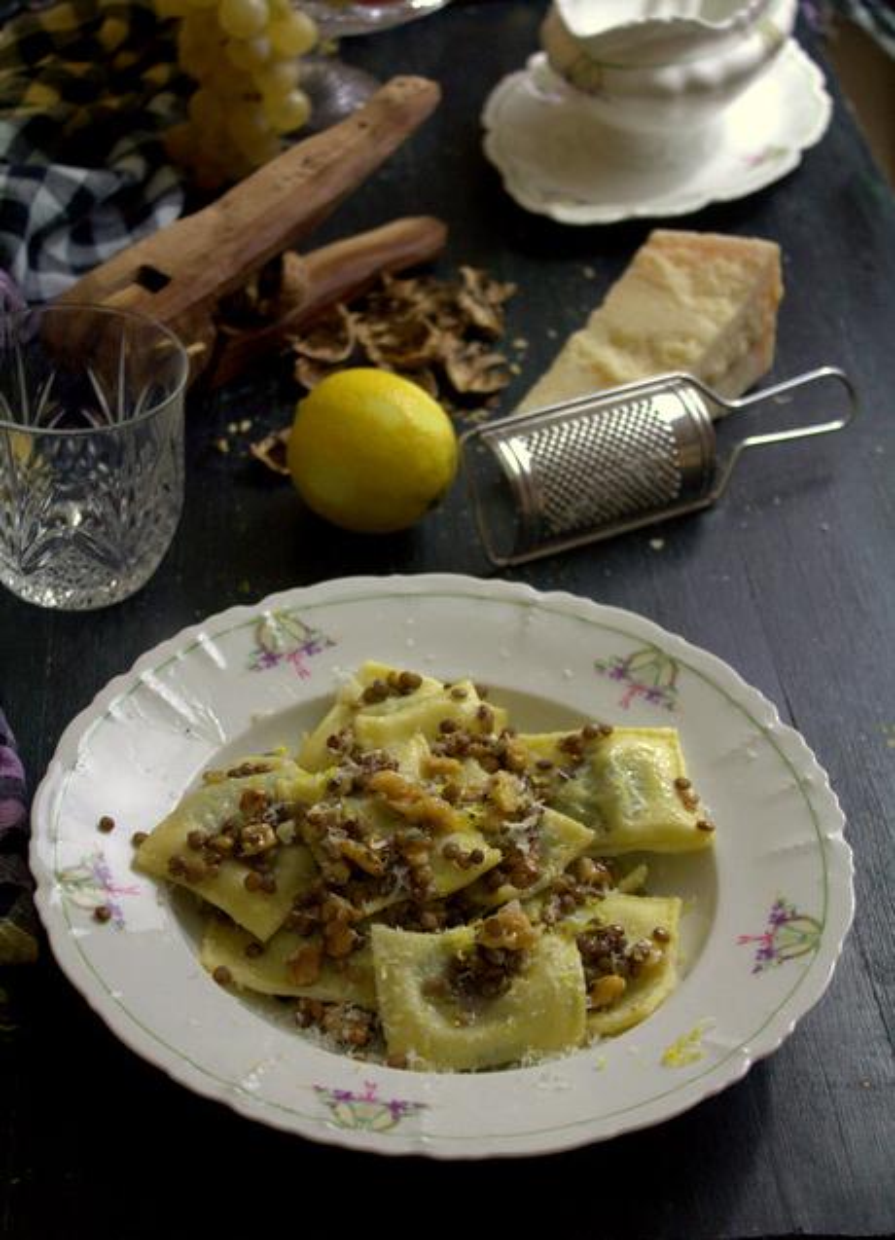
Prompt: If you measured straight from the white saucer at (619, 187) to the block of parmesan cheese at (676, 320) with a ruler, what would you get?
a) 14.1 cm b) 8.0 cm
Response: a

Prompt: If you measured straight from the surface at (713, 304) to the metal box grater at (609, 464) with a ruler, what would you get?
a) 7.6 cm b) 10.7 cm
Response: b

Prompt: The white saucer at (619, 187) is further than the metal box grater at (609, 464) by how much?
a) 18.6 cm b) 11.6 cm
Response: a

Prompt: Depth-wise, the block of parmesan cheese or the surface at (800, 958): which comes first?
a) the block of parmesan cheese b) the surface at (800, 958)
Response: b

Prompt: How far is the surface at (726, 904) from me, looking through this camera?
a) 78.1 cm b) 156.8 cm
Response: a

